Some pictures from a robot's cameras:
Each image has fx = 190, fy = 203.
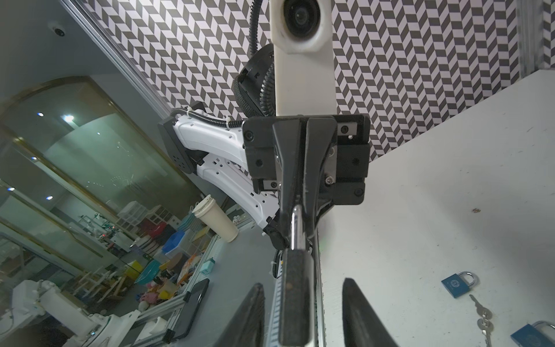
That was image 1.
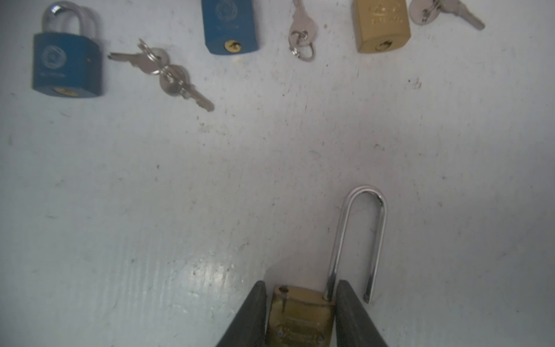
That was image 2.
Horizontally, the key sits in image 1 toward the right.
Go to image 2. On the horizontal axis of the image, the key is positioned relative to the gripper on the left.
